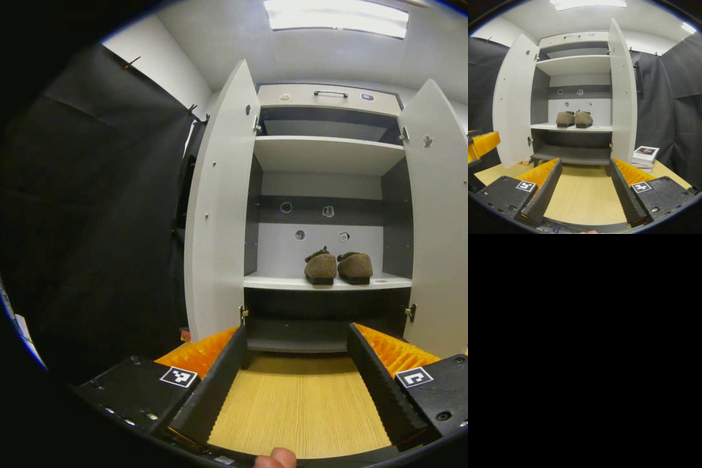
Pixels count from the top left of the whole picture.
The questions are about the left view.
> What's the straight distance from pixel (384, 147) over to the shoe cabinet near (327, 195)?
roughly 323 mm
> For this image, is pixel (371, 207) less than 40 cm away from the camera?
nope
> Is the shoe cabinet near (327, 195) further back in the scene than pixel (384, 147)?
yep
